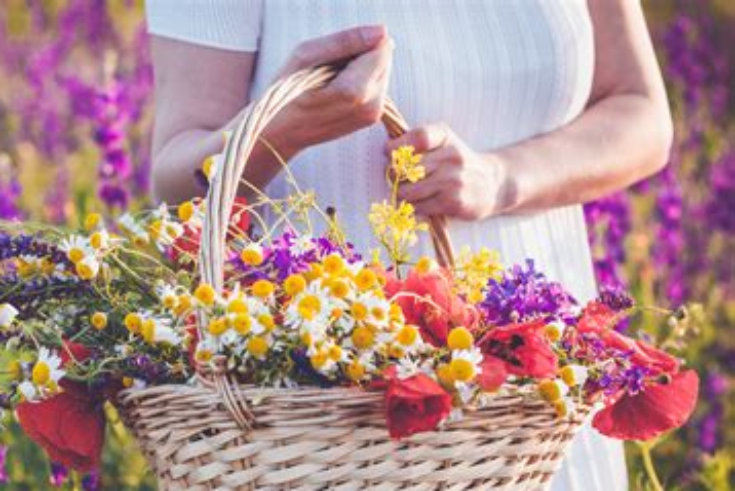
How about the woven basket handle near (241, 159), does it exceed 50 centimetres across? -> no
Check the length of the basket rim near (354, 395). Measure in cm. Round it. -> About 38 centimetres.
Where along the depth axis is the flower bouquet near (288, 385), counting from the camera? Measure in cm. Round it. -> The flower bouquet near (288, 385) sits about 159 centimetres away.
